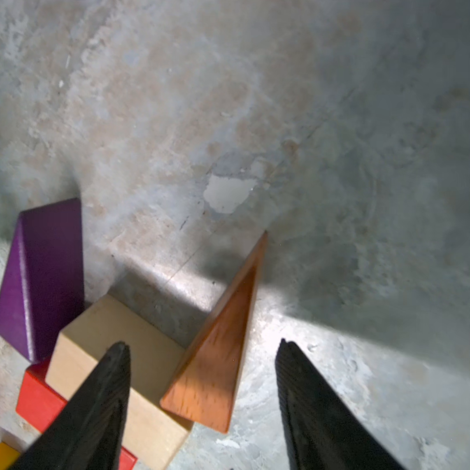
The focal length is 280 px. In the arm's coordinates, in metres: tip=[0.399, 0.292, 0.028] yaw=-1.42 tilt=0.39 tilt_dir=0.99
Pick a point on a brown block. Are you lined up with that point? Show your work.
Brown block: pixel (198, 396)
Spot straight below the gripper: (200, 378)
Offset right in the picture ≈ -0.001 m
Offset up in the picture ≈ -0.007 m
Picture right, in the arm's axes = (cos(yaw), sin(yaw)) = (cos(-1.42), sin(-1.42)) = (0.150, -0.989)
Picture up, in the arm's axes = (-sin(yaw), cos(yaw)) = (0.989, 0.150)
Move = offset right × picture right + offset up × picture up = -0.001 × (0.150, -0.989) + (-0.007) × (0.989, 0.150) = (-0.007, 0.000) m
Target = tip + move = (0.399, 0.292) + (-0.007, 0.000) = (0.392, 0.292) m
Distance to move = √((-0.007)² + 0.000²) = 0.007 m
Lined up (within 0.02 m)? 0.007 < 0.02, so yes
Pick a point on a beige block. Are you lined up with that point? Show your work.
Beige block: pixel (155, 431)
Spot straight below the gripper: (200, 378)
Offset right in the picture ≈ -0.016 m
Offset up in the picture ≈ -0.020 m
Picture right, in the arm's axes = (cos(yaw), sin(yaw)) = (cos(-1.42), sin(-1.42)) = (0.150, -0.989)
Picture up, in the arm's axes = (-sin(yaw), cos(yaw)) = (0.989, 0.150)
Move = offset right × picture right + offset up × picture up = -0.016 × (0.150, -0.989) + (-0.020) × (0.989, 0.150) = (-0.022, 0.013) m
Target = tip + move = (0.399, 0.292) + (-0.022, 0.013) = (0.377, 0.305) m
Distance to move = √((-0.022)² + 0.013²) = 0.026 m
Lined up (within 0.02 m)? 0.026 ≥ 0.02, so no
